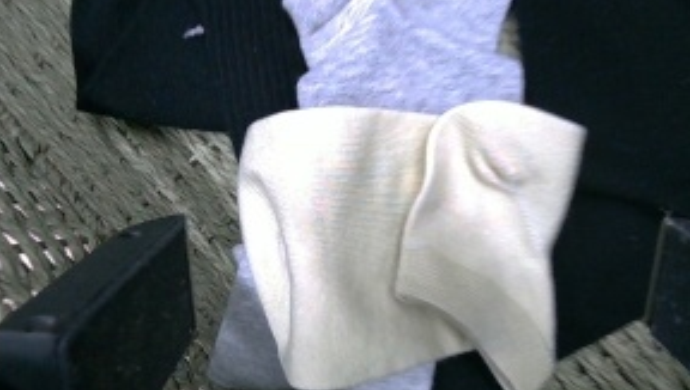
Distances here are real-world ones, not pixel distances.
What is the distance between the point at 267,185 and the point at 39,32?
0.131 meters

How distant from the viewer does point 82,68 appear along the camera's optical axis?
196 millimetres

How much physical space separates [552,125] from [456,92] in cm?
3.5

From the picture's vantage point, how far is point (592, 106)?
0.171 meters

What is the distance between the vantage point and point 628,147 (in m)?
0.168

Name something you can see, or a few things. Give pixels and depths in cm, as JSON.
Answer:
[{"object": "black ribbed sock", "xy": [166, 32], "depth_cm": 19.0}, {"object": "folded cream ankle sock", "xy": [396, 242], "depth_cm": 15.2}, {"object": "light grey sock", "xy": [413, 20], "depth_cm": 16.8}]

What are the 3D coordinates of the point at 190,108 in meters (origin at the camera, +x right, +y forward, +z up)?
(-0.055, 0.190, 0.031)

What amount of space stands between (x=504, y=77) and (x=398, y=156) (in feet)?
0.163

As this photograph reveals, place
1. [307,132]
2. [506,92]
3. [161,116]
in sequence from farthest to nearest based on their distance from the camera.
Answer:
[161,116], [506,92], [307,132]

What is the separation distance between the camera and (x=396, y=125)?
0.496 ft

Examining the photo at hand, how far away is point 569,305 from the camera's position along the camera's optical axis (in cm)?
17.6

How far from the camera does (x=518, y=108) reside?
0.145 metres

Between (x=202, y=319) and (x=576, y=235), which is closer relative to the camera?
(x=576, y=235)

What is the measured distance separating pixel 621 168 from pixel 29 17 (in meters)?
0.228

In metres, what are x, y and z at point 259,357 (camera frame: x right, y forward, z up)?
(-0.028, 0.176, -0.055)

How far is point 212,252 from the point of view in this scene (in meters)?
0.200

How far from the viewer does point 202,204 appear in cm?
20.1

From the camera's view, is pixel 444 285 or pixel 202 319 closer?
pixel 444 285
